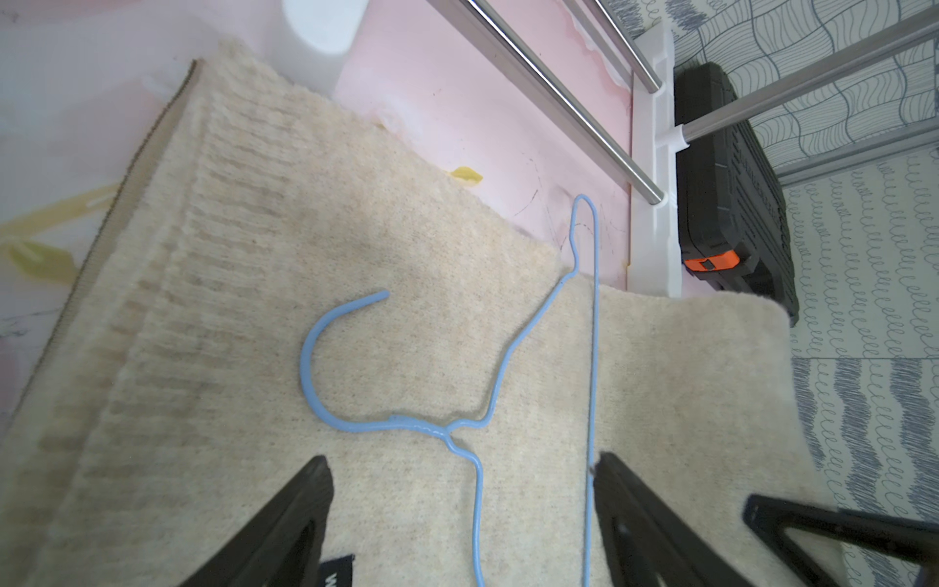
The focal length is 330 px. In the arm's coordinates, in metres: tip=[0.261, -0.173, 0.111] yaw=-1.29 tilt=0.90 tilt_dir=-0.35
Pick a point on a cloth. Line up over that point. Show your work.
Cloth: pixel (291, 213)
Going straight down, the gripper lands at: (372, 433)
Error right in the picture ≈ -0.042 m
Error up in the picture ≈ 0.089 m
Picture right, in the arm's axes = (cos(yaw), sin(yaw)) = (cos(-1.29), sin(-1.29)) = (0.277, -0.961)
Picture up, in the arm's axes = (-sin(yaw), cos(yaw)) = (0.961, 0.277)
Move = error right × picture right + error up × picture up = -0.042 × (0.277, -0.961) + 0.089 × (0.961, 0.277) = (0.074, 0.065) m
Goal = tip + move = (0.261, -0.173) + (0.074, 0.065) = (0.335, -0.108) m
Length of the move = √(0.074² + 0.065²) = 0.098 m
Lined up before moving (within 0.02 m)? 0.098 ≥ 0.02, so no
